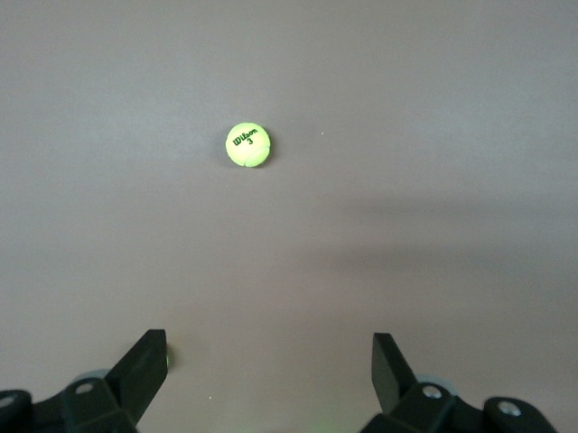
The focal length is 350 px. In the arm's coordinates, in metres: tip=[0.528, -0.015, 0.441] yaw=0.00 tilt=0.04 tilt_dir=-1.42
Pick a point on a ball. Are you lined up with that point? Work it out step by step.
Ball: at (247, 144)
Spot straight below the gripper: (284, 223)
Gap right in the picture ≈ -0.052 m
Gap up in the picture ≈ 0.129 m
Picture right, in the arm's axes = (cos(yaw), sin(yaw)) = (cos(0.00), sin(0.00)) = (1.000, 0.000)
Picture up, in the arm's axes = (-sin(yaw), cos(yaw)) = (0.000, 1.000)
Move = gap right × picture right + gap up × picture up = -0.052 × (1.000, 0.000) + 0.129 × (0.000, 1.000) = (-0.052, 0.129) m
New position = tip + move = (0.528, -0.015) + (-0.052, 0.129) = (0.476, 0.114) m
Distance to move = √((-0.052)² + 0.129²) = 0.139 m
Lined up (within 0.02 m)? 0.139 ≥ 0.02, so no
